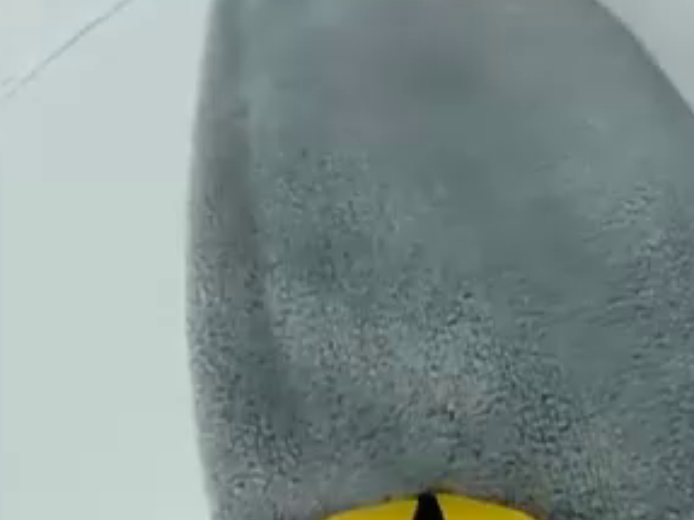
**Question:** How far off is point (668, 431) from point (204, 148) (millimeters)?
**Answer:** 181 millimeters

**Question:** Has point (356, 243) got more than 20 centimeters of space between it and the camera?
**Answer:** No

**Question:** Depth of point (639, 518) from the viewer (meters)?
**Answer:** 0.089 meters

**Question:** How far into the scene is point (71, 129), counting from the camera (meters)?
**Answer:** 0.252 meters

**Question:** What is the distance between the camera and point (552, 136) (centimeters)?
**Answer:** 15.6 centimeters

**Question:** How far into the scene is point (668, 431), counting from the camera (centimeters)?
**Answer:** 9.7 centimeters

